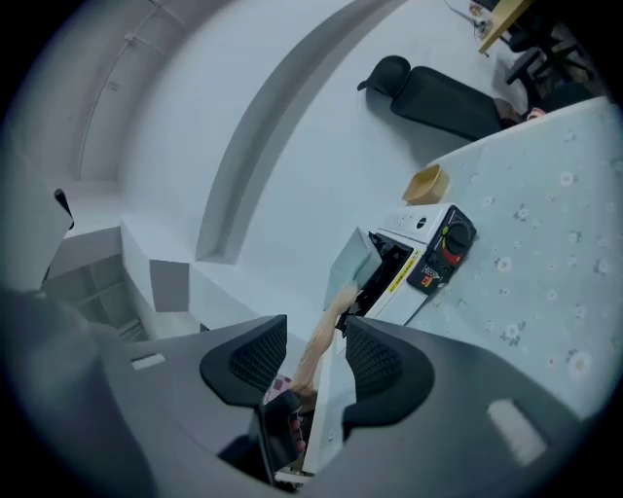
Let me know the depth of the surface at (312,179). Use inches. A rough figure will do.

24 in

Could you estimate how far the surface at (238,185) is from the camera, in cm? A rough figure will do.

59 cm

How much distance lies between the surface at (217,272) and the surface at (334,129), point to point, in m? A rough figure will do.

0.84 m

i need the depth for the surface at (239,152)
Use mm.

506 mm

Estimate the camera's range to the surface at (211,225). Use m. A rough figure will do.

0.61 m

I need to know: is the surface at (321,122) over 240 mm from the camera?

yes

